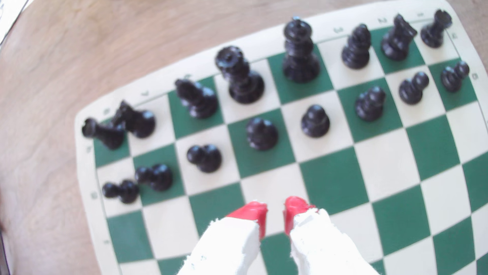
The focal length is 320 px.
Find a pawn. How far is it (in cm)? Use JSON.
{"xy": [316, 120], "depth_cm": 18.3}
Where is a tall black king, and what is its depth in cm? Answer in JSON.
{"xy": [299, 50], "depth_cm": 17.0}
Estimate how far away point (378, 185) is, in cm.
18.4
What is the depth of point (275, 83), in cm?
20.8
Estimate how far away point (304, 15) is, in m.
0.215
